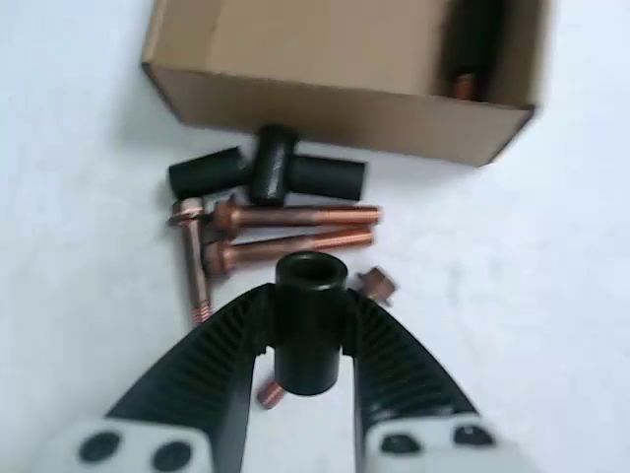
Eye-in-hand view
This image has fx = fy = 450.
What's the range from the camera to the black sleeve at <307, 326>? In mm, please.
120 mm.

How far off is the copper bolt at <379, 284> from whoever took this picture? In mm, please.
196 mm.

Measure the straight-line distance from the black sleeve at <307, 326> to the cardboard box at <325, 109>. In mm, please.
110 mm.

how far is it the spot at <129, 254> to the spot at <467, 271>
In mm, please.
162 mm.

How far from the spot at <368, 340> is the copper bolt at <379, 284>? In mm, please.
89 mm.

Depth estimate for the cardboard box at <325, 109>, please. In mm, please.
196 mm.

Which one is deeper in the image, the spot at <479, 352> or the spot at <316, 37>?
The spot at <316, 37>.

